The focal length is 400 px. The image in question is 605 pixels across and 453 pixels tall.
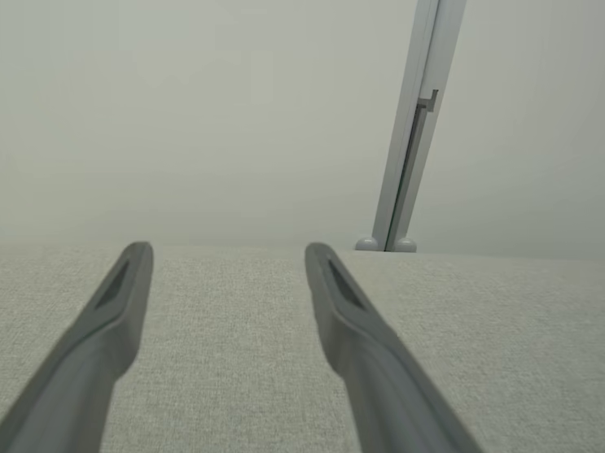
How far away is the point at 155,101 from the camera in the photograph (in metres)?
0.625

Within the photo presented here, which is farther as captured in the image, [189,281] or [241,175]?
[241,175]

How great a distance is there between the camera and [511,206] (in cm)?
78.5

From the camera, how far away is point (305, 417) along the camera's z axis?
0.237m

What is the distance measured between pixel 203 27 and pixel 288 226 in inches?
14.39

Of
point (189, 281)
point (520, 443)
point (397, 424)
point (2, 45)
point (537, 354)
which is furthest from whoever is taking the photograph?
point (2, 45)

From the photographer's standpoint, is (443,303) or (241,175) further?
(241,175)

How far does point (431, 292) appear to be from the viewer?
1.245 feet

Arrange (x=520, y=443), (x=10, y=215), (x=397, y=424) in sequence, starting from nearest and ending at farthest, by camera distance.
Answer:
(x=397, y=424), (x=520, y=443), (x=10, y=215)

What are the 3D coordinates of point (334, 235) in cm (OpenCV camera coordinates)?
(5.7, 1.5, 76.5)

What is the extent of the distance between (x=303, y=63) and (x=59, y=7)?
15.09 inches

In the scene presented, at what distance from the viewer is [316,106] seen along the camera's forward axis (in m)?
0.661

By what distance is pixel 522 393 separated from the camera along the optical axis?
27.6 centimetres

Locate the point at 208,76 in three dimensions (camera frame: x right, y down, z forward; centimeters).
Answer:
(-14.9, -24.2, 61.9)

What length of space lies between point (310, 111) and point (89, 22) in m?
0.373

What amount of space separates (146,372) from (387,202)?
581mm

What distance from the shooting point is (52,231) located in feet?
2.307

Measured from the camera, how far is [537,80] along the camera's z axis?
0.685 m

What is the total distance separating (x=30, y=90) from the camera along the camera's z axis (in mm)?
593

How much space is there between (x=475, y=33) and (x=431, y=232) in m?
0.341

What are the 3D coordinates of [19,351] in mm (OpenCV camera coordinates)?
(-200, 90, 254)

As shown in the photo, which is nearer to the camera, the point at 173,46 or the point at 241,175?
the point at 173,46

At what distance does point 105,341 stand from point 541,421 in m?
0.275
